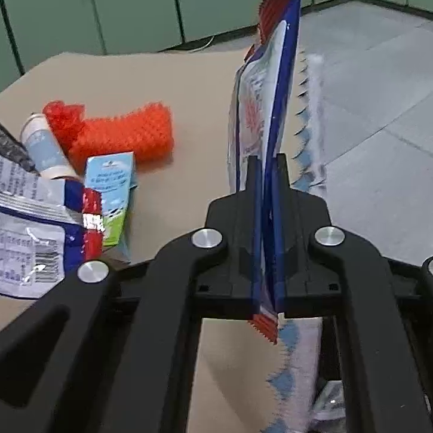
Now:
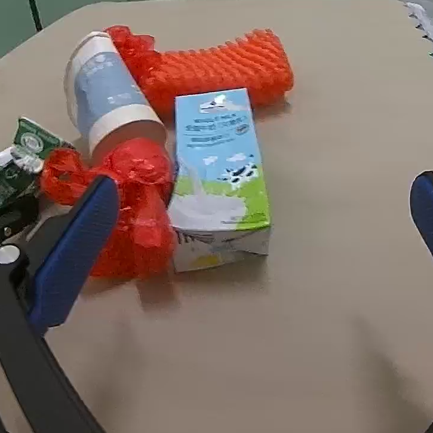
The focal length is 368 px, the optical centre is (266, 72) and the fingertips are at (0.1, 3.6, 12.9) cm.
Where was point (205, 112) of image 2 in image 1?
[104, 169]
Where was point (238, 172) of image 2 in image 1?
[113, 211]
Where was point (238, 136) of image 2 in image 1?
[120, 187]
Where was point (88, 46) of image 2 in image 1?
[30, 125]
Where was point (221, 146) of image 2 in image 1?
[109, 193]
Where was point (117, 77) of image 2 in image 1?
[48, 147]
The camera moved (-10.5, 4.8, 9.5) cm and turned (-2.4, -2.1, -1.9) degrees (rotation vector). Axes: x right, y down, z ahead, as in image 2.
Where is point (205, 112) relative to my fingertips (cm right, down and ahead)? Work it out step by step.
Same point in image 1: (104, 169)
Lens distortion: too large to triangulate
Estimated depth ≈ 22.8 cm
Right of the camera = (x − centre x) × depth ÷ focal length = (205 − 266) × 22.8 ÷ 368 = -3.8 cm
Down from the camera = (y − centre y) × depth ÷ focal length = (112 − 72) × 22.8 ÷ 368 = 2.5 cm
From the fingertips = (right, down, depth) − fingertips = (-3.8, 2.5, 22.8) − (0.1, 3.6, 12.9) = (-3.9, -1.1, 9.9) cm
Is that point where the fingertips would close? no
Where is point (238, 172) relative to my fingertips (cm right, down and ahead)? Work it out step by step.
Same point in image 1: (113, 211)
Lens distortion: too large to triangulate
Estimated depth ≈ 18.2 cm
Right of the camera ≈ -1.4 cm
Down from the camera ≈ 5.1 cm
From the fingertips = (right, down, depth) − fingertips = (-1.4, 5.1, 18.2) − (0.1, 3.6, 12.9) = (-1.5, 1.5, 5.3) cm
Is that point where the fingertips would close? no
